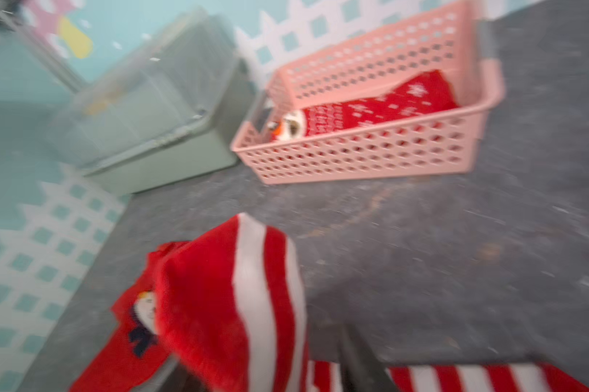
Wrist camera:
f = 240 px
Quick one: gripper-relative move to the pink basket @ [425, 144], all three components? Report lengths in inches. 6.0 inches right; 1.3 inches up; 7.5 inches forward
